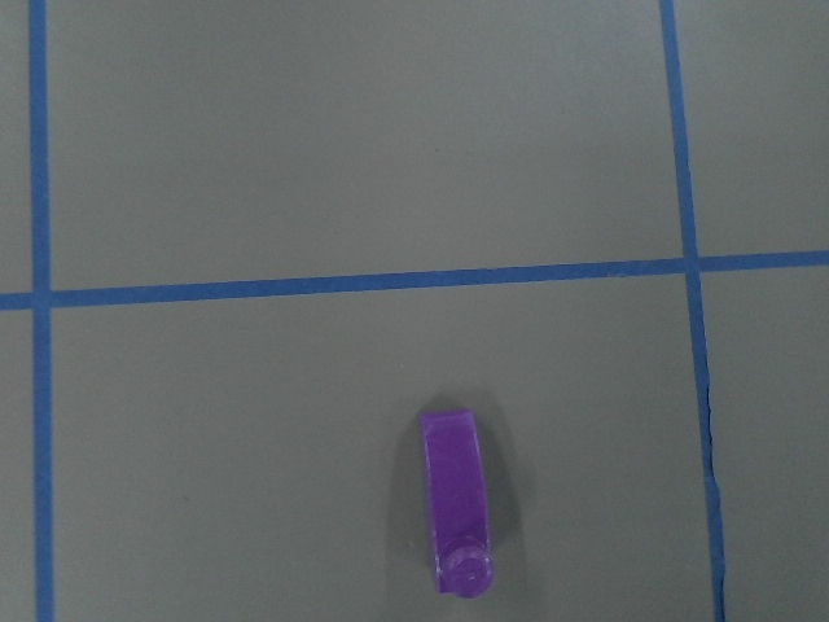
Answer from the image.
- the purple block physical width: 30 mm
- the purple block end-to-end length: 91 mm
